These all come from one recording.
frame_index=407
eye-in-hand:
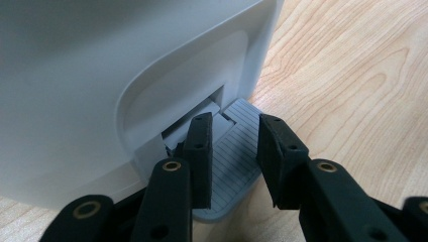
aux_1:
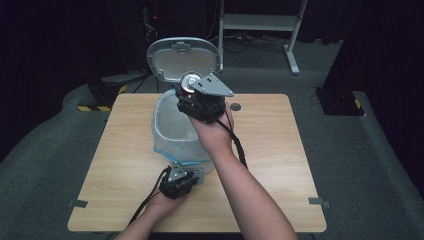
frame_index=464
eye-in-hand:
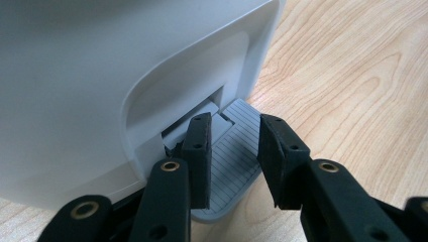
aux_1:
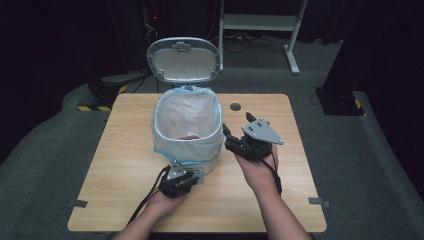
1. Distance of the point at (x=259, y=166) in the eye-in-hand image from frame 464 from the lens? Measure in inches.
4 inches
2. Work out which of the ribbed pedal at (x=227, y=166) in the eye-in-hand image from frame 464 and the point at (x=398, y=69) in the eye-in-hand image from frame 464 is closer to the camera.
the ribbed pedal at (x=227, y=166) in the eye-in-hand image from frame 464
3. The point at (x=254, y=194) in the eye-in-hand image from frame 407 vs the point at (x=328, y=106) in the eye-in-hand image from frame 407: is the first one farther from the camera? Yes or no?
no
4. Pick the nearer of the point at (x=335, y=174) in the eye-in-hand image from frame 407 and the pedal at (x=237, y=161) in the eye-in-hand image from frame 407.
the point at (x=335, y=174) in the eye-in-hand image from frame 407
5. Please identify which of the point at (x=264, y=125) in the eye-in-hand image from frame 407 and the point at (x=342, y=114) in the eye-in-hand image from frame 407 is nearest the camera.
the point at (x=264, y=125) in the eye-in-hand image from frame 407
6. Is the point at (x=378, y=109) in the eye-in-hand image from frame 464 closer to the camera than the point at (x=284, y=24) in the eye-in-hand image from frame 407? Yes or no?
yes
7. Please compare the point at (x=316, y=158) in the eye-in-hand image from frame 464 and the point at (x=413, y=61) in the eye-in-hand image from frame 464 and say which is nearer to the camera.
the point at (x=316, y=158) in the eye-in-hand image from frame 464
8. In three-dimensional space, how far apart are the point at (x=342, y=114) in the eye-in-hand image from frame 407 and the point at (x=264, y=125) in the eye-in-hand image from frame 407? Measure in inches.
3 inches
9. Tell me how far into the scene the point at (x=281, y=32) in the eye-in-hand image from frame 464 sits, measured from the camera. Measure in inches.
8 inches
